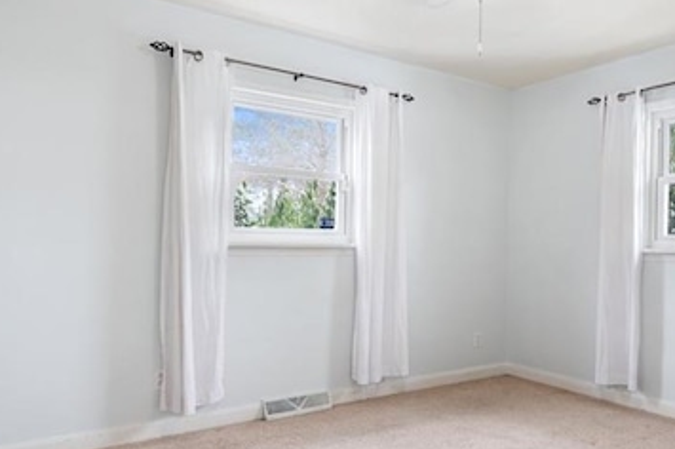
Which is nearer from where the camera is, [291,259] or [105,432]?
[105,432]

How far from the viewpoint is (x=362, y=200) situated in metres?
3.99

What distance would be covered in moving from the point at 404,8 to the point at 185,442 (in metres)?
2.68

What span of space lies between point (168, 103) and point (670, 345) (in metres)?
3.42

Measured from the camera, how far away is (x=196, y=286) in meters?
3.32

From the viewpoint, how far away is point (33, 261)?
3.01m

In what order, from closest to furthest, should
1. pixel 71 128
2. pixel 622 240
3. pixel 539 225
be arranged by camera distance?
pixel 71 128 < pixel 622 240 < pixel 539 225

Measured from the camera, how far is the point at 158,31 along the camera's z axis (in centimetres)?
337

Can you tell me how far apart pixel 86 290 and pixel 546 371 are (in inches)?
130

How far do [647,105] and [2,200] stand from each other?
3.84 m

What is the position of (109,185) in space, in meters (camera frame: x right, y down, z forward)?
(-1.19, -0.20, 3.22)

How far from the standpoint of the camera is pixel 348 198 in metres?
4.06

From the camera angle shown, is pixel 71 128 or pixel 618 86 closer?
pixel 71 128

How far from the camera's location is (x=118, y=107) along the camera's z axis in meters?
3.26

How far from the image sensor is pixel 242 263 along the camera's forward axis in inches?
142

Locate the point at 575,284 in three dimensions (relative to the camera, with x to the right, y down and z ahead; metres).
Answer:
(1.80, 0.45, 4.18)

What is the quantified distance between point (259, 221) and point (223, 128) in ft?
2.08

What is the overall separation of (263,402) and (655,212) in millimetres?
2880

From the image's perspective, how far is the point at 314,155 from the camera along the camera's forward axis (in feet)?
13.0

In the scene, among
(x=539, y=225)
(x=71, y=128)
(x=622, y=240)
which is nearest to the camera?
(x=71, y=128)

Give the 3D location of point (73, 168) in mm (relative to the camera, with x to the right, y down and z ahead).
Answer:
(-1334, -279, 3134)

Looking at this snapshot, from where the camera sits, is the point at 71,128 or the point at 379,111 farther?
the point at 379,111

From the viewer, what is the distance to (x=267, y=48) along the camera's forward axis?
3715 mm
